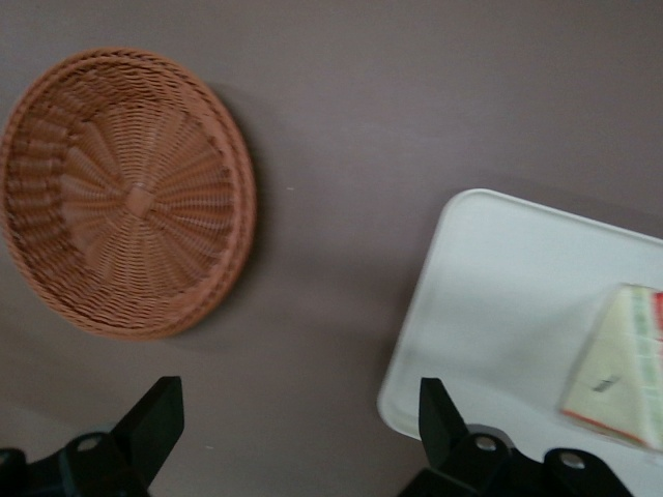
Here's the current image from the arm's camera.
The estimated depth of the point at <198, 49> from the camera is 42.2 cm.
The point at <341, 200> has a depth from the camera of 41.4 cm.
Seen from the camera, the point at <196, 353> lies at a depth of 46.9 cm.
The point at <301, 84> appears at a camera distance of 40.6 cm.
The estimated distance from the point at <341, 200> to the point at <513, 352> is 23.0 cm.
